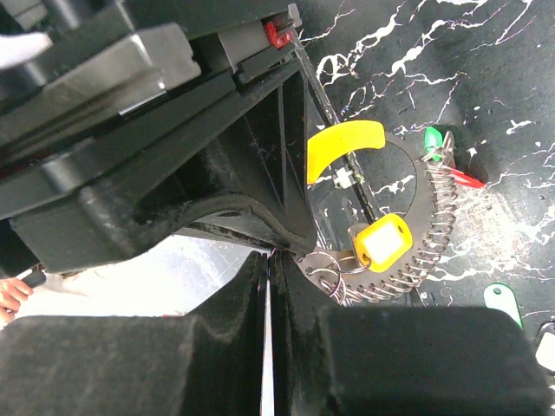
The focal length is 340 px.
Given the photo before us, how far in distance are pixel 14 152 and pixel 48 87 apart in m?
0.02

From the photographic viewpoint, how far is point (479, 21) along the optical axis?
0.832 ft

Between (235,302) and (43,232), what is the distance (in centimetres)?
4.8

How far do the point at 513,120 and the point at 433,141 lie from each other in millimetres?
57

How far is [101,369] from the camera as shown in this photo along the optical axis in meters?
0.03

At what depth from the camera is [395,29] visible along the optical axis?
0.29 metres

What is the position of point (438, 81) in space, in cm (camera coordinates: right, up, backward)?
(13.3, 10.7, -28.0)

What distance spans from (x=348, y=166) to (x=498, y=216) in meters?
0.14

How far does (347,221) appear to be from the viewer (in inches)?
14.63

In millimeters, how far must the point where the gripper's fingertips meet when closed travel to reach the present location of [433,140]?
206

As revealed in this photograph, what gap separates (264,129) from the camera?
0.11 m

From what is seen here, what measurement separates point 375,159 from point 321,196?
78 millimetres

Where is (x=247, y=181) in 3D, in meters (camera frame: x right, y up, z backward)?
(-0.009, 0.009, -0.105)

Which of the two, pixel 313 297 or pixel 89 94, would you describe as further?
pixel 313 297

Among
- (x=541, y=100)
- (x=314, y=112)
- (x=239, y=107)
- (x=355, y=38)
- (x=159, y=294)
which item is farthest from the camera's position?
(x=159, y=294)

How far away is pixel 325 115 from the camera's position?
35.6 centimetres

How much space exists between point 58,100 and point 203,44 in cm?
4.2

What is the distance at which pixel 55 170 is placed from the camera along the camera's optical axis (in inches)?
1.69

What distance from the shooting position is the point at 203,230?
0.11 metres

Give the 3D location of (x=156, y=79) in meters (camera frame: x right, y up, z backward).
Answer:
(-0.015, 0.016, -0.042)

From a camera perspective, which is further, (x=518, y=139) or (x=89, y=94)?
(x=518, y=139)

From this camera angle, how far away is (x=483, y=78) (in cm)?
26.0

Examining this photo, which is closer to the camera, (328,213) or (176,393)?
(176,393)

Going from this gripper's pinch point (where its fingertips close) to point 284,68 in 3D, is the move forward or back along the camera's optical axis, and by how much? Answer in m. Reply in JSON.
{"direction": "back", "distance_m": 0.041}

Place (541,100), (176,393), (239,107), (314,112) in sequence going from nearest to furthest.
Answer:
(176,393), (239,107), (541,100), (314,112)

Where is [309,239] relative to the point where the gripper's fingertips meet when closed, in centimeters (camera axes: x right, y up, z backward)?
(2.2, 0.4, -0.1)

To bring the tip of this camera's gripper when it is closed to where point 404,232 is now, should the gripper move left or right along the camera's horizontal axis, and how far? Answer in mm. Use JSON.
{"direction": "right", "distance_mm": 79}
